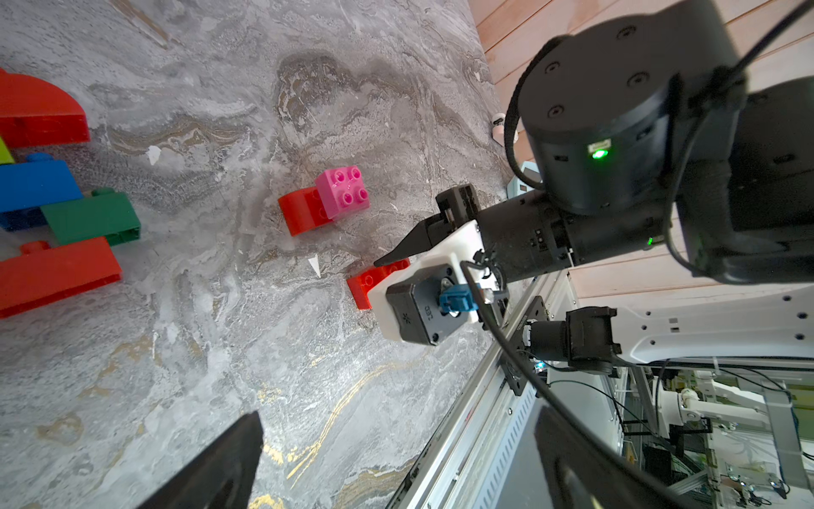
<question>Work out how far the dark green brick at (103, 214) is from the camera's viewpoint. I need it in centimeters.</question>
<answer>14.8 centimeters</answer>
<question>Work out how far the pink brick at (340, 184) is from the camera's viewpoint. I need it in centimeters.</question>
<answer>22.0 centimeters</answer>
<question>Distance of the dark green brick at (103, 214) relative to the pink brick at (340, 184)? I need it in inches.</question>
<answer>5.3 inches</answer>
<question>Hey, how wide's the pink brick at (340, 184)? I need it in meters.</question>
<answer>0.037 meters</answer>
